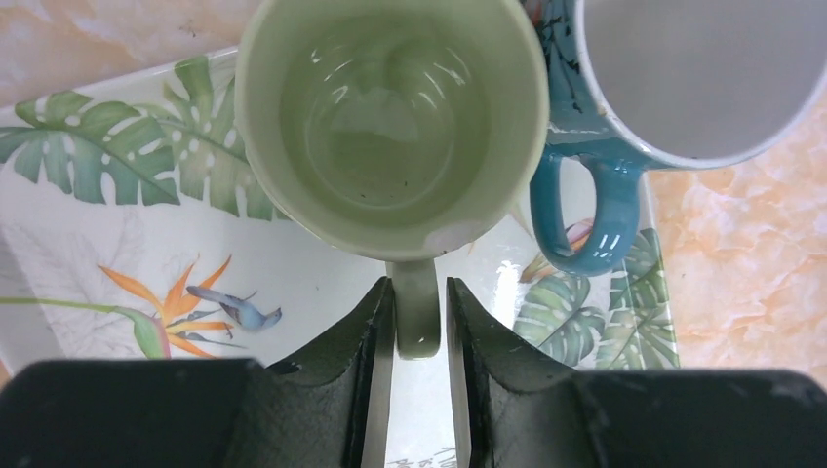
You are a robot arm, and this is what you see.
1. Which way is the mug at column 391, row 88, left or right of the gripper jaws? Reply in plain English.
Left, judging by the image.
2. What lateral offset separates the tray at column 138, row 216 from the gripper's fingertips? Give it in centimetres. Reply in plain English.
It's 12.9 centimetres left.
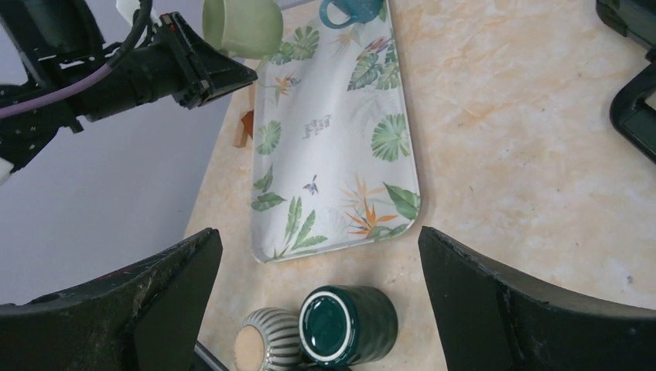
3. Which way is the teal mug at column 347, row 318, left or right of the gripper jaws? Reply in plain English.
Right, judging by the image.
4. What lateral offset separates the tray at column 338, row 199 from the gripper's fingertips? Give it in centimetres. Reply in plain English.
It's 2.0 centimetres right.
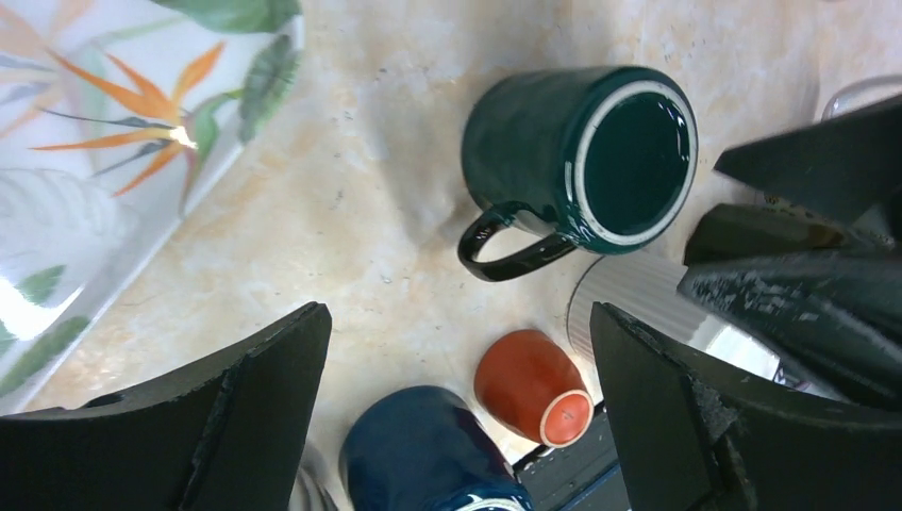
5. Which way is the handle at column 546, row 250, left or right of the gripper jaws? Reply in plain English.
Right, judging by the image.
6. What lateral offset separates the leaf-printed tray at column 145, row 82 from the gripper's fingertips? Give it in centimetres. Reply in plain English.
It's 12.6 centimetres left.
